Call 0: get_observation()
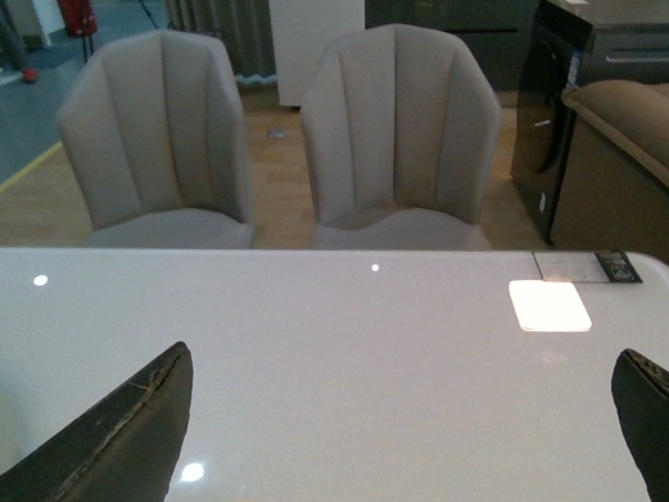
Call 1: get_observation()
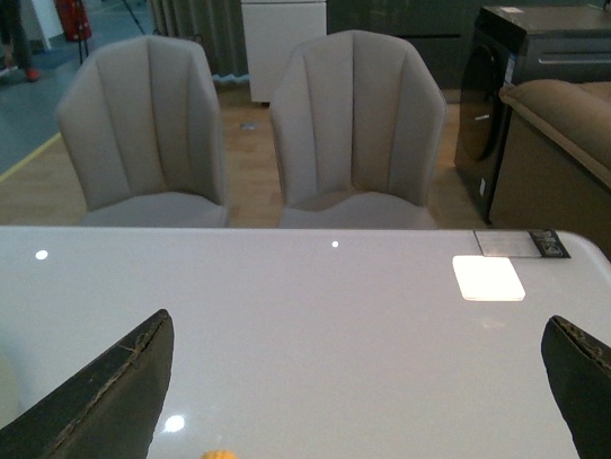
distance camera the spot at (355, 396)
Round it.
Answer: 50 cm
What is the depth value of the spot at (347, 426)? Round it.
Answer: 47 cm
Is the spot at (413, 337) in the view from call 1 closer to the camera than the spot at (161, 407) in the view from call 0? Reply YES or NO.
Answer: NO
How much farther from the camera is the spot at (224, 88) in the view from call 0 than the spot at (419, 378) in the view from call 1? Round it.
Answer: 64 cm
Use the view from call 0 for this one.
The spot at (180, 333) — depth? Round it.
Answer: 65 cm
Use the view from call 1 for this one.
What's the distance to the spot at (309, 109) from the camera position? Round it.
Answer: 118 cm
